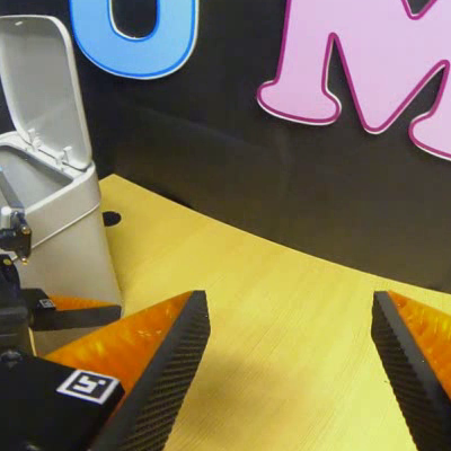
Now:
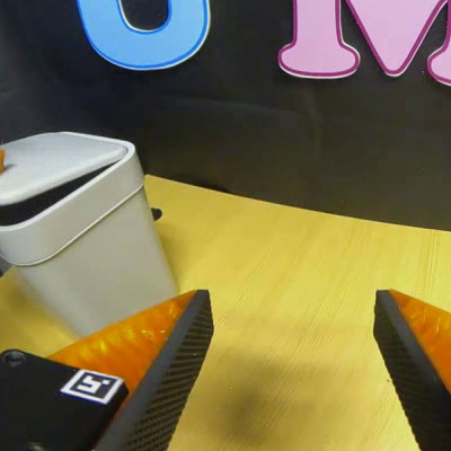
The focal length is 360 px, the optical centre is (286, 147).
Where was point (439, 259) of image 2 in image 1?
hidden
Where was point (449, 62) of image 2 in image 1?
[432, 129]
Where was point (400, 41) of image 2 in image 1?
[387, 99]
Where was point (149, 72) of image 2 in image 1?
[127, 80]
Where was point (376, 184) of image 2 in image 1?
[335, 228]
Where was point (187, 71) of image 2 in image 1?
[165, 86]
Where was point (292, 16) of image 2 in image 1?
[279, 53]
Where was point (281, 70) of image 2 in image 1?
[258, 106]
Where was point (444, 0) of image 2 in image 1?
[441, 64]
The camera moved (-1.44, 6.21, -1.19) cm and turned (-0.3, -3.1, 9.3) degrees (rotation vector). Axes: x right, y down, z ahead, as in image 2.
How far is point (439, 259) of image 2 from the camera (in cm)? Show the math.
In image 1: hidden, so can't triangulate
Depth ≈ 53.6 cm
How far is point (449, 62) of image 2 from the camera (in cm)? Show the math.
In image 1: (432, 129)
Lens distortion: too large to triangulate
Depth ≈ 41.0 cm
